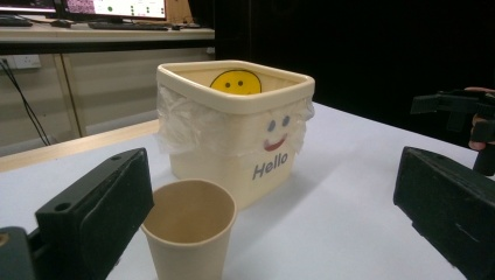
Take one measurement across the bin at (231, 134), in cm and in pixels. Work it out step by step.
Actual size ≈ 19.2 cm
Edge pixels: (158, 134), (304, 134)
Size in pixels = 304 - 158 = 146 px
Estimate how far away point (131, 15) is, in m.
1.62
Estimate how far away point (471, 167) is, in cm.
44.7
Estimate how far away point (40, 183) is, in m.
0.32
